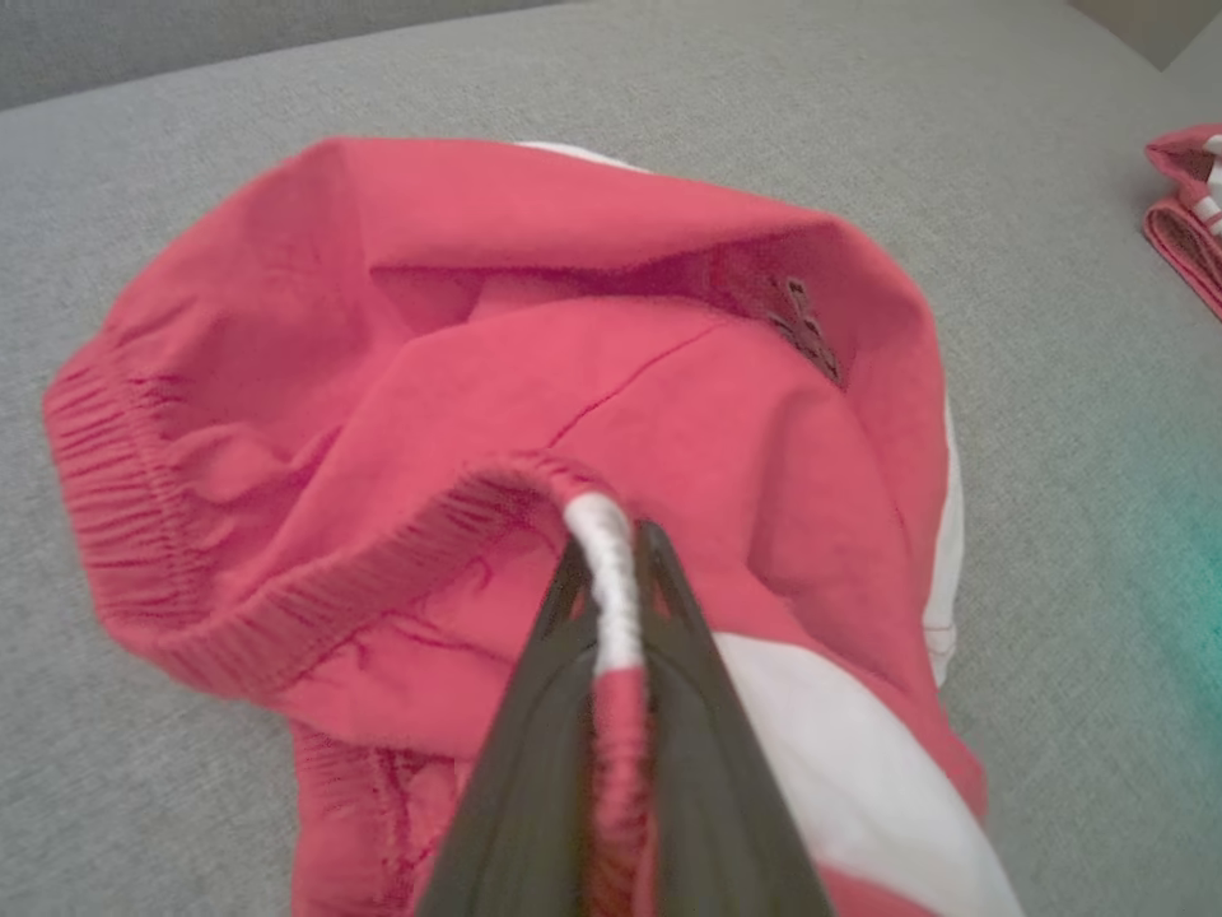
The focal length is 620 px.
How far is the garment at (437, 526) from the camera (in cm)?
12.6
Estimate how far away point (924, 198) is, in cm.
25.5
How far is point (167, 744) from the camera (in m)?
0.124
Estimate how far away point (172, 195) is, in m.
0.185
